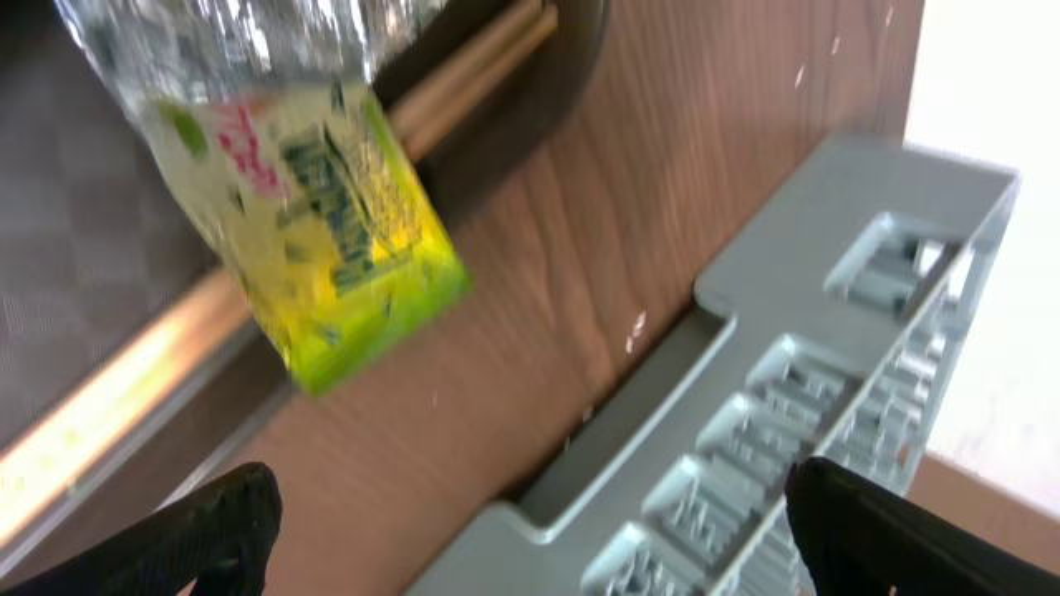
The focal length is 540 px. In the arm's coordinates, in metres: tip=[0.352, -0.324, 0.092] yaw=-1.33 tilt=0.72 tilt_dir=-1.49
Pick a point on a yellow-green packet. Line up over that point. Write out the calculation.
Yellow-green packet: pixel (289, 174)
Going straight down, the gripper lands at: (348, 312)
Offset right in the image ≈ -0.005 m
Offset up in the image ≈ 0.036 m
Image right, in the arm's axes = (cos(yaw), sin(yaw)) = (cos(-1.33), sin(-1.33)) = (0.238, -0.971)
Image up, in the arm's axes = (-sin(yaw), cos(yaw)) = (0.971, 0.238)
Move = offset right × image right + offset up × image up = -0.005 × (0.238, -0.971) + 0.036 × (0.971, 0.238) = (0.034, 0.013) m
Goal = tip + move = (0.352, -0.324) + (0.034, 0.013) = (0.386, -0.311) m
Distance to move = √(0.034² + 0.013²) = 0.036 m
Lined up already (within 0.02 m)? 0.036 ≥ 0.02, so no
